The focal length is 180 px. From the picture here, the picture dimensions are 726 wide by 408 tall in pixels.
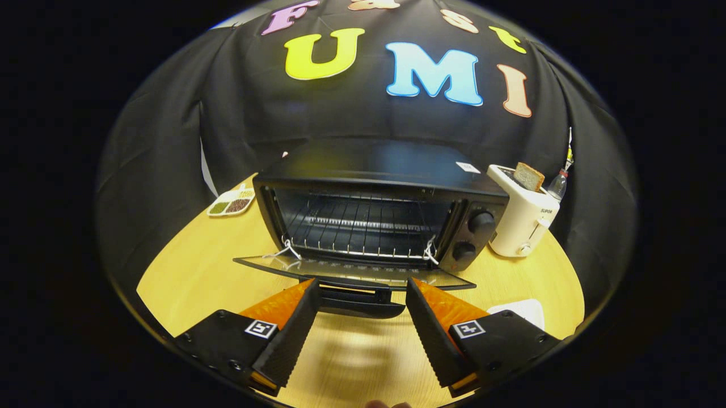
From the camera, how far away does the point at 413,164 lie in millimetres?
246

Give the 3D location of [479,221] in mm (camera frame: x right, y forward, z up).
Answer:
(144, 205, -21)

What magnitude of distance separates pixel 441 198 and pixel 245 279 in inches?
14.10

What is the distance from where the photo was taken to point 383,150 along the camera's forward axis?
0.988 ft

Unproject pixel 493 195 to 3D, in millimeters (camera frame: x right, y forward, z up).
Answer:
(158, 191, 16)

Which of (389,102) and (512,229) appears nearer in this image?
(512,229)

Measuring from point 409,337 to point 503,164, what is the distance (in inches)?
30.72

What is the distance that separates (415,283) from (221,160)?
0.916 m

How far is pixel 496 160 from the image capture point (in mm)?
589

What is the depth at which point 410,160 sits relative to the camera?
26.2 centimetres

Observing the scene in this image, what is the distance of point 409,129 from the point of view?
56.5 cm

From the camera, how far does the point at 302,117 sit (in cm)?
55.2

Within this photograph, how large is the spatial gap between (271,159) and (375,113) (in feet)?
1.500

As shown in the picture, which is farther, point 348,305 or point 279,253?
point 279,253

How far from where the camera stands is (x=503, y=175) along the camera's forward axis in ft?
1.064

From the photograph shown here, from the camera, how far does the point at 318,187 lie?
201 millimetres

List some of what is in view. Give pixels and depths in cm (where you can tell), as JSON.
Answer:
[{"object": "door handle", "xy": [354, 301]}, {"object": "white toaster", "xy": [524, 217], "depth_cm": 25.4}]

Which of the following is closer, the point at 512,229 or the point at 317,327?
the point at 317,327
